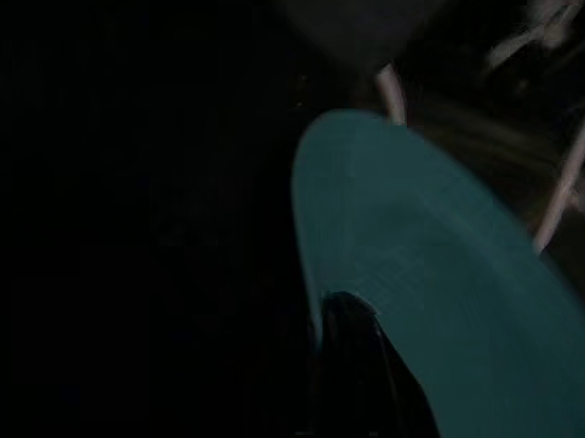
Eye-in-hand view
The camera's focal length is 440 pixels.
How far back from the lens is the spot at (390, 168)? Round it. 7 in.
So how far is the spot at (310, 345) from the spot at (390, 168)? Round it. 4 in.
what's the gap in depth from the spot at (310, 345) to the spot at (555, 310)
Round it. 5 in.
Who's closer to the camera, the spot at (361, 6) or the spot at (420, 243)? The spot at (420, 243).
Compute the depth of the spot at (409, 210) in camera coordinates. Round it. 7 in.
